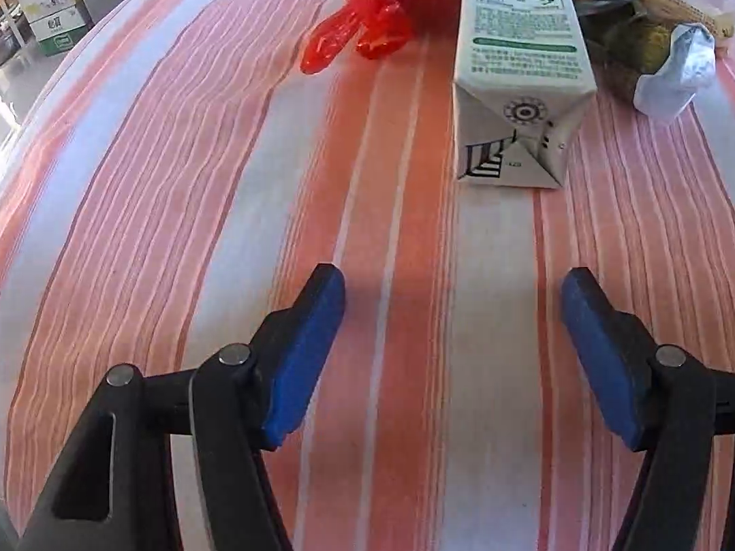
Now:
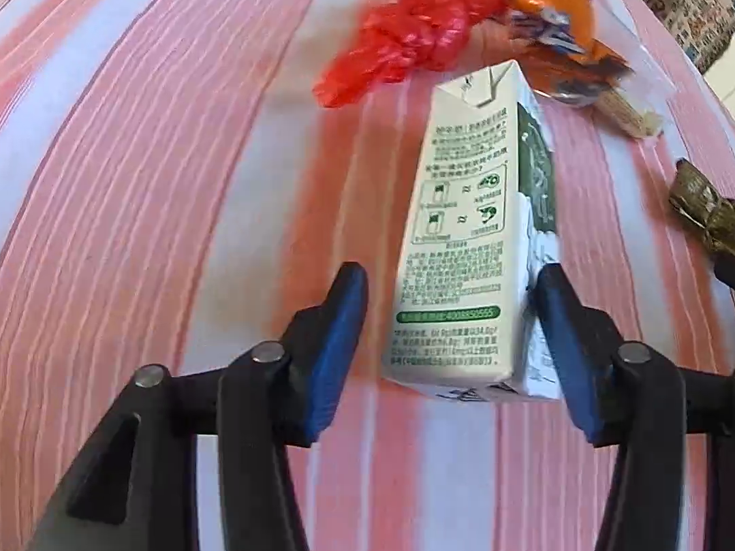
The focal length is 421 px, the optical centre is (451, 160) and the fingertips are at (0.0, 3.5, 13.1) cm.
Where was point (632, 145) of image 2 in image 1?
[717, 63]
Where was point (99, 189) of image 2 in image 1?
[127, 211]
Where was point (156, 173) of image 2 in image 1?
[174, 186]
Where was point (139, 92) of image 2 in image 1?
[162, 122]
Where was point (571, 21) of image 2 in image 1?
out of view
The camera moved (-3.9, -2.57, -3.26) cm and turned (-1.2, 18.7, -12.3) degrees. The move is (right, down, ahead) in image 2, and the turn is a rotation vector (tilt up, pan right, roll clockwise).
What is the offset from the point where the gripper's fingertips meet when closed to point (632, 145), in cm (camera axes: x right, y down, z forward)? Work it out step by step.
Same point in image 1: (717, 63)
Lens distortion: too large to triangulate
Depth by eye ≈ 28.3 cm
Right of the camera ≈ 13.0 cm
Down from the camera ≈ -1.1 cm
From the fingertips = (right, down, depth) - fingertips = (13.0, -1.1, 28.3) - (0.0, 3.5, 13.1) = (13.0, -4.6, 15.2) cm
Would closing now pinch that exact spot? no
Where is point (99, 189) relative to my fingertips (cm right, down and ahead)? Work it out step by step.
Same point in image 1: (127, 211)
Lens distortion: too large to triangulate
Depth by eye ≈ 11.7 cm
Right of the camera ≈ -13.3 cm
Down from the camera ≈ 1.1 cm
From the fingertips = (right, down, depth) - fingertips = (-13.3, 1.1, 11.7) - (0.0, 3.5, 13.1) = (-13.3, -2.4, -1.4) cm
Would closing now pinch that exact spot? no
